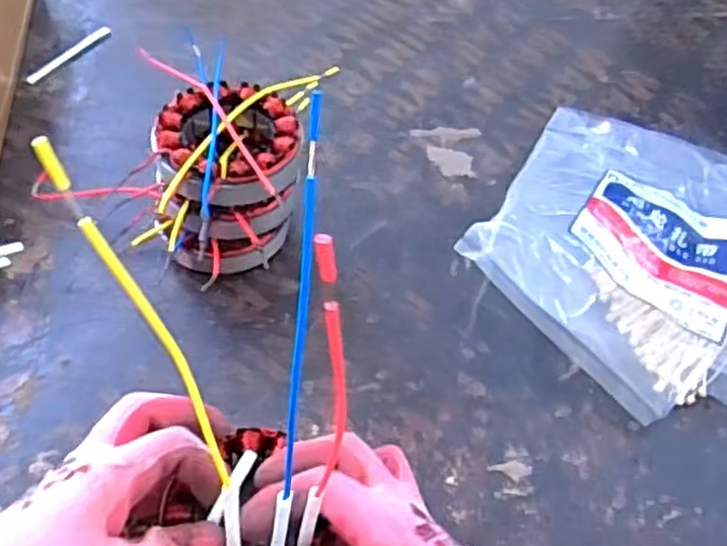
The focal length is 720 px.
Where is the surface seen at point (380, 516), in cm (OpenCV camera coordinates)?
(0.8, 10.8, 31.8)

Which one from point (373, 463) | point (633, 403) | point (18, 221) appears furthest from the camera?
point (18, 221)

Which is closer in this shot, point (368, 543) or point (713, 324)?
point (368, 543)

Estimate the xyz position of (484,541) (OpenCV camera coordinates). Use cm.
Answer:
(6.5, 14.4, 38.5)

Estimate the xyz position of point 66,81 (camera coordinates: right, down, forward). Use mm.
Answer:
(-243, -156, 589)

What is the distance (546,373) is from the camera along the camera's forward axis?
44.8 cm

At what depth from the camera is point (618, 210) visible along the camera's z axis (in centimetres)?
48.5

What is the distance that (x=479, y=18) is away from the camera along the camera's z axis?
0.677 m

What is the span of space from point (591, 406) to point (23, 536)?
31.4cm

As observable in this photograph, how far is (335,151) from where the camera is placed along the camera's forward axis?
1.807 ft

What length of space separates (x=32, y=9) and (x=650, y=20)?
1.875 feet

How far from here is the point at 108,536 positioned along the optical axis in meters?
0.311

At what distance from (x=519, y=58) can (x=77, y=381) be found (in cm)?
45.4

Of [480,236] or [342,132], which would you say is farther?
[342,132]

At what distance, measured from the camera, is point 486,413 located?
1.412 feet

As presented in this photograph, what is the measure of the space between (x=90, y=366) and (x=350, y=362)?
0.158m

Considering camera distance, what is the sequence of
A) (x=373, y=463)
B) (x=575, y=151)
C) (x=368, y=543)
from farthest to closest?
(x=575, y=151), (x=373, y=463), (x=368, y=543)

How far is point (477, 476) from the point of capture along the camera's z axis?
16.02 inches

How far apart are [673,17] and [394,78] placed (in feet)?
0.967

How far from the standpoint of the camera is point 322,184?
523 millimetres

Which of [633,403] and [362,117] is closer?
[633,403]

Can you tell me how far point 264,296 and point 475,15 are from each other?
1.225ft

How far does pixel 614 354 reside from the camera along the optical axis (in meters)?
0.434
